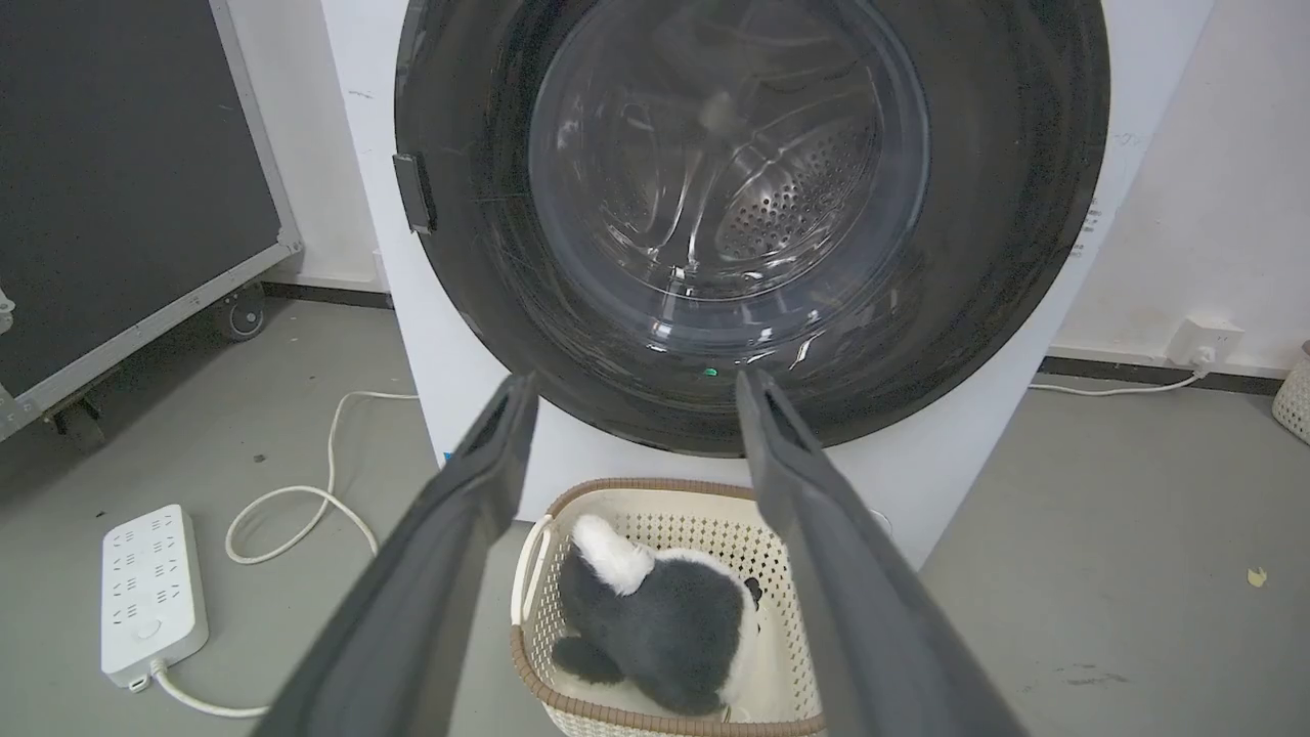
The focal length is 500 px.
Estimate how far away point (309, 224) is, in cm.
109.7
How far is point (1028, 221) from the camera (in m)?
0.325
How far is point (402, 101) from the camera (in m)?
0.358
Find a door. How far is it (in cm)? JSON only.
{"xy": [1003, 206], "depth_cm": 32.4}
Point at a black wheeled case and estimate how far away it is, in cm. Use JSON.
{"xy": [124, 184], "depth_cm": 74.9}
